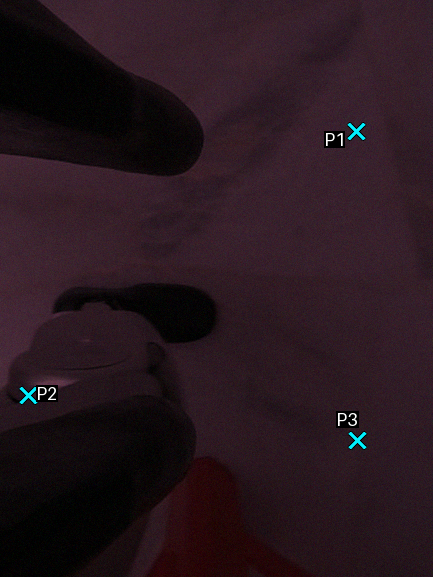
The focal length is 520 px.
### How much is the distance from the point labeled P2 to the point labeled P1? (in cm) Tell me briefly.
Roughly 52 cm in a straight line.

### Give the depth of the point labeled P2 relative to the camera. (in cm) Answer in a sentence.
It's about 25 cm away.

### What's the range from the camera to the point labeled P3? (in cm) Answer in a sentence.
The camera is 65 cm from the point labeled P3.

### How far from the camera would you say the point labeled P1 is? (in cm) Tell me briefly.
Maybe 63 cm.

